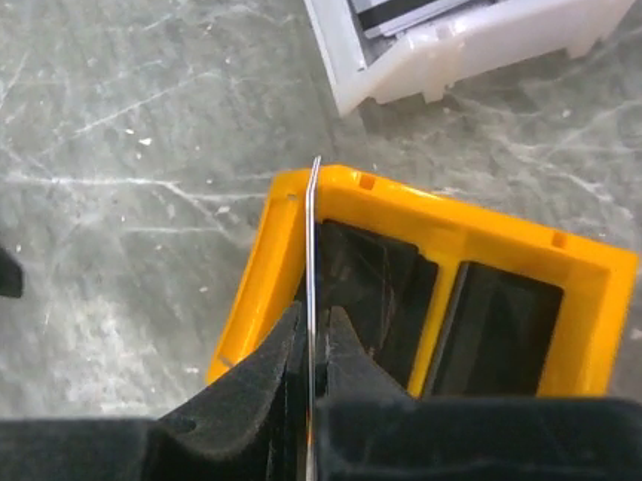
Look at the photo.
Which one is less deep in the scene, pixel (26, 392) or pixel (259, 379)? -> pixel (259, 379)
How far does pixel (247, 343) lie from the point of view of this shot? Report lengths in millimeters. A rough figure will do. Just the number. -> 295
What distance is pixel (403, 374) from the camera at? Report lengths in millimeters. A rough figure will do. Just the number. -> 316
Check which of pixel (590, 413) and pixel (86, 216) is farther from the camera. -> pixel (86, 216)
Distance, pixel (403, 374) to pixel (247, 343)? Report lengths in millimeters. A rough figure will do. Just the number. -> 87
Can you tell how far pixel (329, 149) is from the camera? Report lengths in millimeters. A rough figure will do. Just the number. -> 353
